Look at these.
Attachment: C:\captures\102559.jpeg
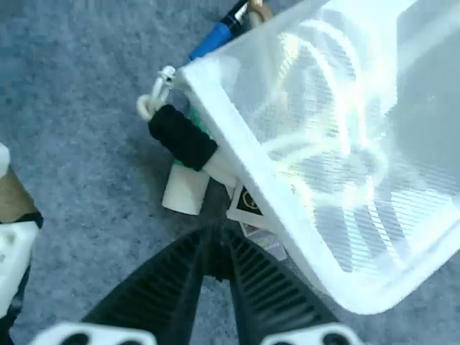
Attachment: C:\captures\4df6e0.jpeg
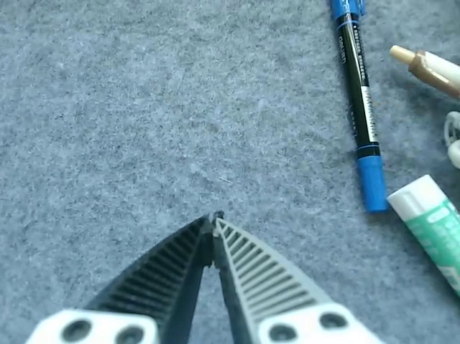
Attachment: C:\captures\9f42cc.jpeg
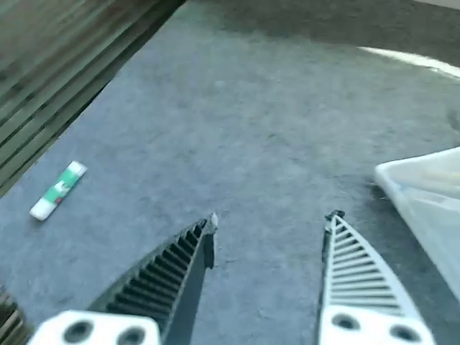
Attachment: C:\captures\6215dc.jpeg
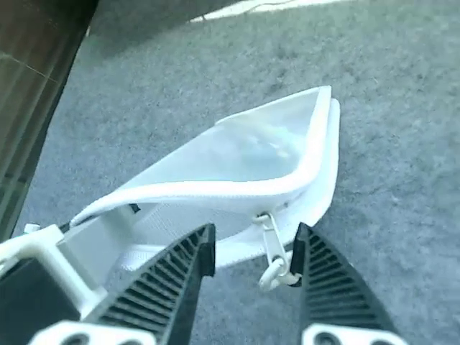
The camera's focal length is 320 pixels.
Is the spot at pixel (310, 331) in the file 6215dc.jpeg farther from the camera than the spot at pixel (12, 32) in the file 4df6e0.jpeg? No
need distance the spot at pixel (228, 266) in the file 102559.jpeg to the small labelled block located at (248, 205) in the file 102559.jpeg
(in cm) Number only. 4.8
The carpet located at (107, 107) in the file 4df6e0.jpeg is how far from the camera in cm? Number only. 20.0
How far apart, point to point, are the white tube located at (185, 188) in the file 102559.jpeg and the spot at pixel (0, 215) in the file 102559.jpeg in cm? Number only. 9.1
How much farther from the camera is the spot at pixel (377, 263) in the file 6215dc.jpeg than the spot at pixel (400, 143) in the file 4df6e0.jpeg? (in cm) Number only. 7.3
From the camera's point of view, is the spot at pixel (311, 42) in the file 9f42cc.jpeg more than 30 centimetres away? Yes
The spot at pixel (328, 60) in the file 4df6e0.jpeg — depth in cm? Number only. 17.3
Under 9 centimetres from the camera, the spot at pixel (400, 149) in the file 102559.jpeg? No
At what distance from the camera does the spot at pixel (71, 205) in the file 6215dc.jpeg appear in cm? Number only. 43.3
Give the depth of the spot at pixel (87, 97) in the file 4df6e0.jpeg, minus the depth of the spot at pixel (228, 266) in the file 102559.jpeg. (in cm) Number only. 9.0
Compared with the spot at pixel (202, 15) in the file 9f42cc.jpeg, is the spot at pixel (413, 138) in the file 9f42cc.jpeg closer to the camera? Yes
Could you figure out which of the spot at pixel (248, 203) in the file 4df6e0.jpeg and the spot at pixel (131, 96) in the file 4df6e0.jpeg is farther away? spot at pixel (131, 96) in the file 4df6e0.jpeg
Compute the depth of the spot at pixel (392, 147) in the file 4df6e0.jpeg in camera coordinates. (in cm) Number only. 15.6
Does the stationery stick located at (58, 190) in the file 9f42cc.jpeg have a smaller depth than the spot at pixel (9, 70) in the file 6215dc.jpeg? Yes
